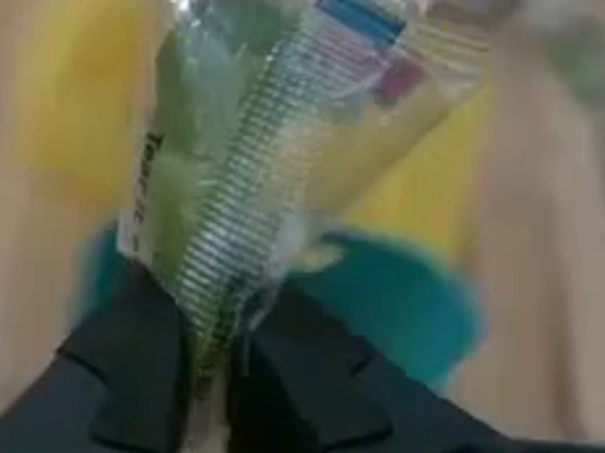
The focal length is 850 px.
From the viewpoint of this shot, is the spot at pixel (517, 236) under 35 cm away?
No.
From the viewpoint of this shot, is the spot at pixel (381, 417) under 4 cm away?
No.
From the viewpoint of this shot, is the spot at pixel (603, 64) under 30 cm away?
No.
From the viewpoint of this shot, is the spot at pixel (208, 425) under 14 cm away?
Yes.
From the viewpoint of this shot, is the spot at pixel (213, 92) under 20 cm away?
Yes.
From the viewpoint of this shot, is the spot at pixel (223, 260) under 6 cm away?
No.
